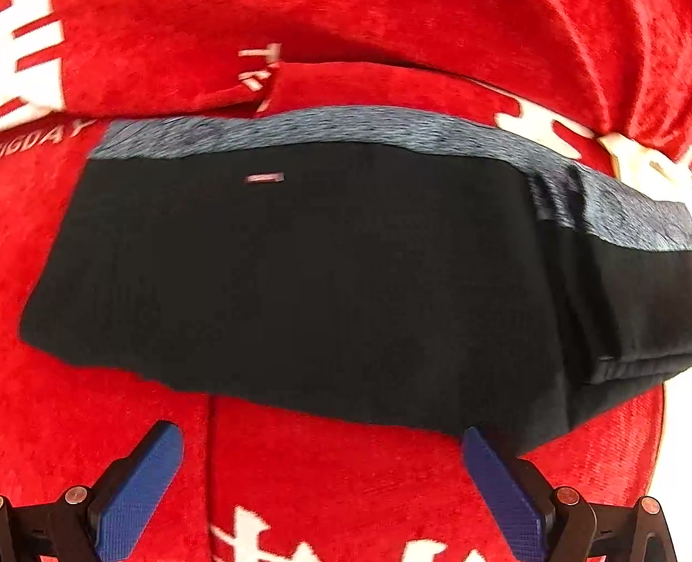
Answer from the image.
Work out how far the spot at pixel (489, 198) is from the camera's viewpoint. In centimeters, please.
Depth: 19.6 cm.
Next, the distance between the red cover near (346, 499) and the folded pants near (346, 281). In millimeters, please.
Close to 123 mm.
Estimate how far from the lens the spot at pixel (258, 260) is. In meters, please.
It's 0.179 m away.
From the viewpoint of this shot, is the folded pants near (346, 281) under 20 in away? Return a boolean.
True
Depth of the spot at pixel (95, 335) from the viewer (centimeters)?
Around 15.3 cm.
